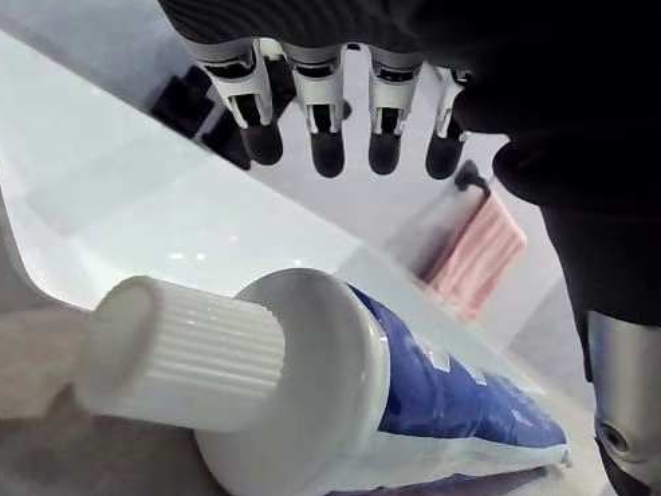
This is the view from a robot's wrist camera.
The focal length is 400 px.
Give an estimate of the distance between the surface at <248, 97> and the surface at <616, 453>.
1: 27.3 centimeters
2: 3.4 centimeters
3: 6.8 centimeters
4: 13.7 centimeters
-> 4
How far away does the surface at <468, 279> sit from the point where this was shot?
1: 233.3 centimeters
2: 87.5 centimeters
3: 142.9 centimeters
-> 2
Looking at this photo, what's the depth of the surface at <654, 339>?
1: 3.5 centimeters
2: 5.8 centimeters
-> 2
